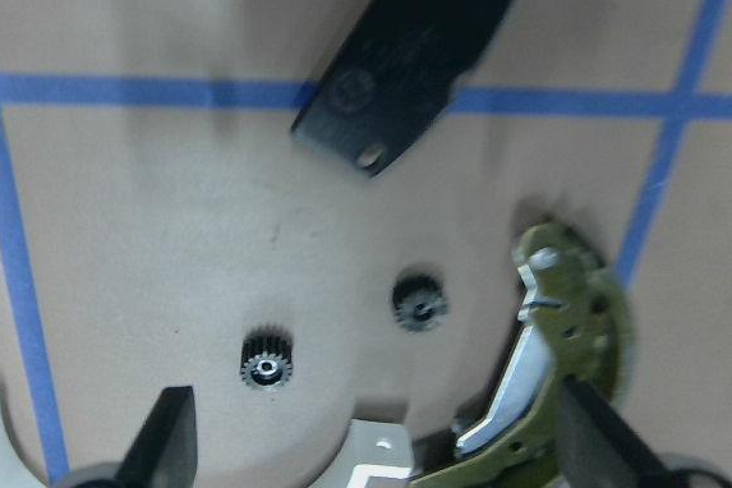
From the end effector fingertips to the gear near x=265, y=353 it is 8.9 cm.
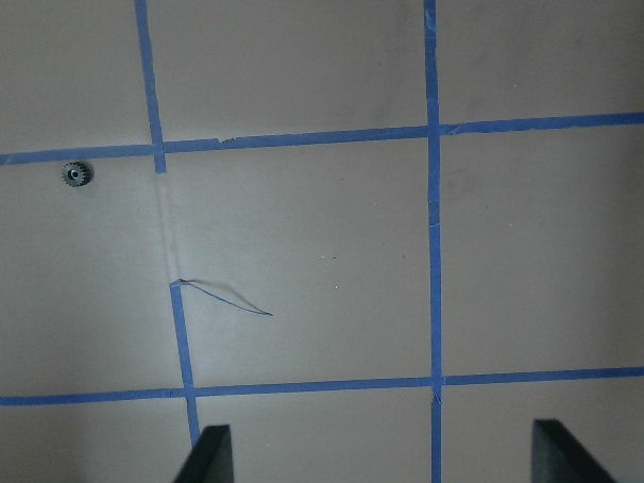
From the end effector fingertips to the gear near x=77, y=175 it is 40.2 cm.
